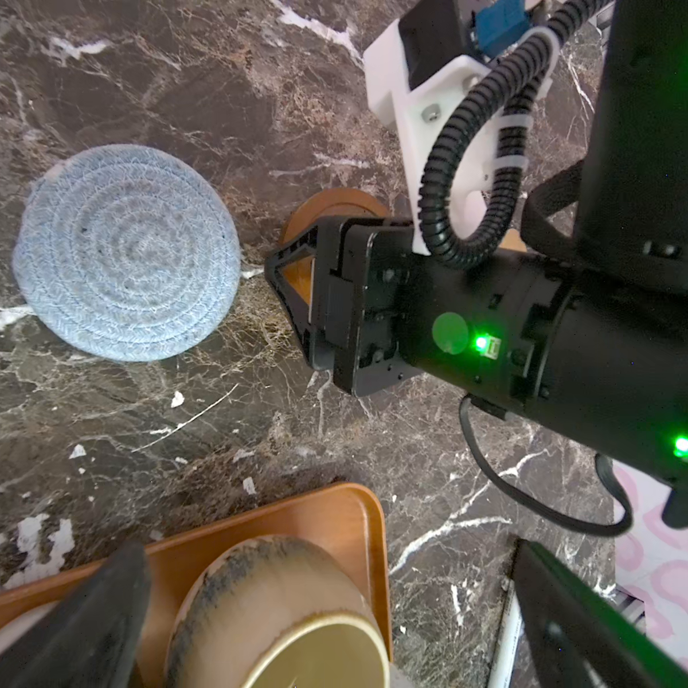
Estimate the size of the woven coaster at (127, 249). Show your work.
Real size ≈ 10.7 cm
Edge pixels: (100, 355), (158, 150)
Size in pixels = √((158 − 100)² + (355 − 150)²) = 213 px
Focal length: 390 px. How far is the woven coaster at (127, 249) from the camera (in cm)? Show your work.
Distance = focal length × real size ÷ size in pixels = 390 × 10.7 ÷ 213 = 19.6 cm
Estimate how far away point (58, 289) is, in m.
0.19
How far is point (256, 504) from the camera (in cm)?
24.5
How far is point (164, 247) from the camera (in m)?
0.21
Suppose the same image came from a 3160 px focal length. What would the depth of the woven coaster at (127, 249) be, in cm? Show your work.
Distance = focal length × real size ÷ size in pixels = 3160 × 10.7 ÷ 213 = 158.7 cm
